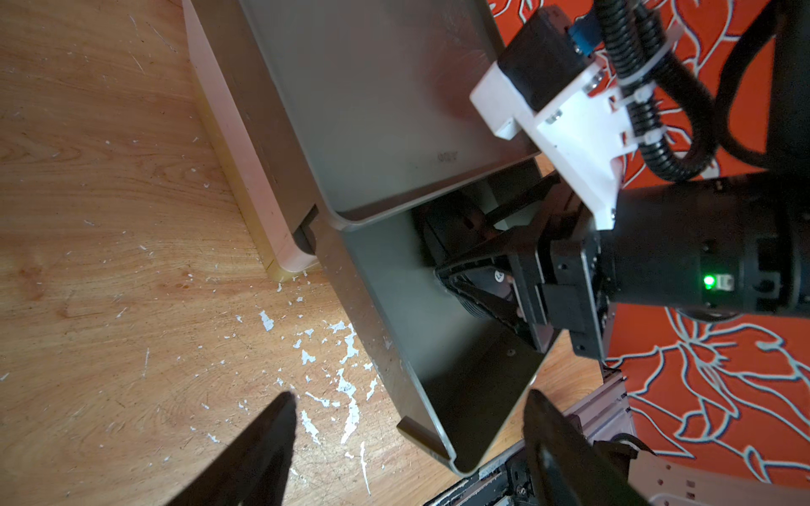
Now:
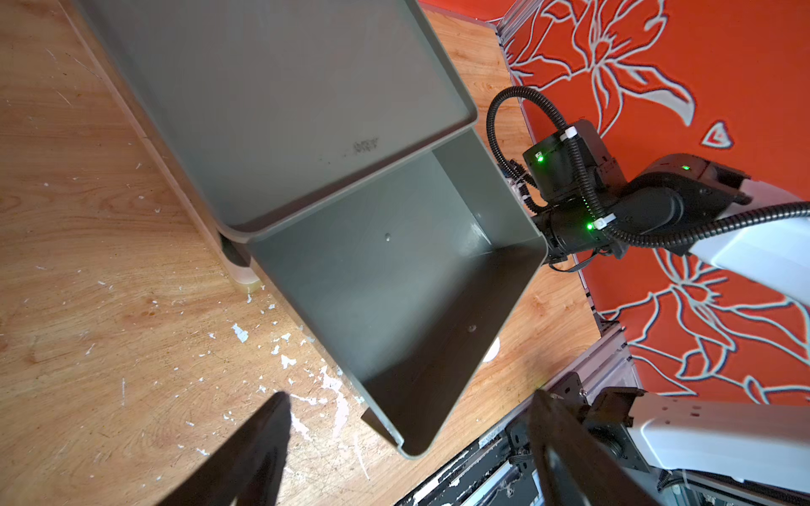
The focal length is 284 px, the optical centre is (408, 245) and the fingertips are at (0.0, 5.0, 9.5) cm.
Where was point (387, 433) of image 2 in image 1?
[437, 445]
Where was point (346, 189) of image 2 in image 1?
[433, 195]
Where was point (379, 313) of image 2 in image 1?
[423, 322]
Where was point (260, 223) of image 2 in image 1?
[360, 214]
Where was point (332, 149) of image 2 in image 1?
[419, 156]
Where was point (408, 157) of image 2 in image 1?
[483, 174]
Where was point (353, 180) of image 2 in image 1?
[439, 187]
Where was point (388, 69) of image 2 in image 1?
[470, 91]
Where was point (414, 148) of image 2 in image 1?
[489, 167]
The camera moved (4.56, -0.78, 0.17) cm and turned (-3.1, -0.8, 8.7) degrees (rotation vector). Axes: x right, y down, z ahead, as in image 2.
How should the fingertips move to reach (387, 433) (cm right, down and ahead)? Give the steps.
In image 1: (437, 445)
Lens distortion: small
Without the rotation = (437, 445) rotated by (3.1, 0.8, -8.7) degrees = (468, 417)
Disparity in x = 468 - 387 = 81 px
Pixels from centre = 468 - 408 = 60 px
Depth = (focal length * move right - pixels from centre * move ahead) / disparity = (284 * 4.56 - 60 * 0.17) / 81 = (1295.04 - 10.2) / 81 = 1284.84 / 81 = 15.9 cm
Right of the camera ≈ -1.2 cm
Down from the camera ≈ 9.9 cm
From the fingertips = (right, down, depth) - fingertips = (-1.2, 9.9, 15.9) - (0.0, 5.0, 9.5) = (-1.2, 4.9, 6.4) cm
Would closing now pinch that exact spot? no
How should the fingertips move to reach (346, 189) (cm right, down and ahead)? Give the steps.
In image 1: (433, 195)
Lens distortion: small
Without the rotation = (433, 195) rotated by (3.1, 0.8, -8.7) degrees = (428, 175)
Disparity in x = 428 - 346 = 82 px
Pixels from centre = 428 - 408 = 20 px
Depth = (focal length * move right - pixels from centre * move ahead) / disparity = (284 * 4.56 - 20 * 0.17) / 82 = (1295.04 - 3.4) / 82 = 1291.64 / 82 = 15.8 cm
Right of the camera ≈ -3.5 cm
Down from the camera ≈ -2.9 cm
From the fingertips = (right, down, depth) - fingertips = (-3.5, -2.9, 15.8) - (0.0, 5.0, 9.5) = (-3.5, -7.9, 6.3) cm
Would closing now pinch that exact spot? no
